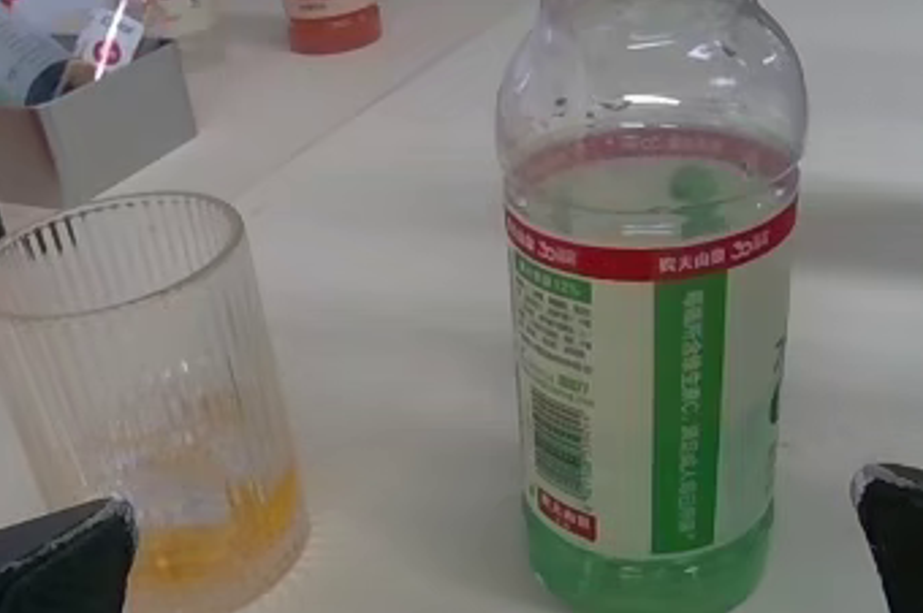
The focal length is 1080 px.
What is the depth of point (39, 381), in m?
0.24
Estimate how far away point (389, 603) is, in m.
0.28
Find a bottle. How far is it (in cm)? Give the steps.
Pixel: (655, 107)
Edges: (506, 199), (796, 199)
Span in pixels = 796 − 506 = 290 px
Real span ≈ 5.8 cm
Depth = focal length × real span / span in pixels = 1080 × 5.8 / 290 = 21.6 cm
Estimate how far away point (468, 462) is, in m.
0.32
